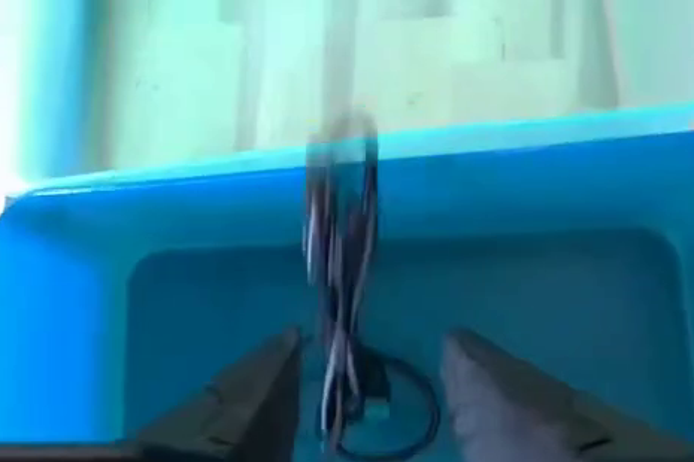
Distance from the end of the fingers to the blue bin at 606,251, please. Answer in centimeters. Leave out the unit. 12.7
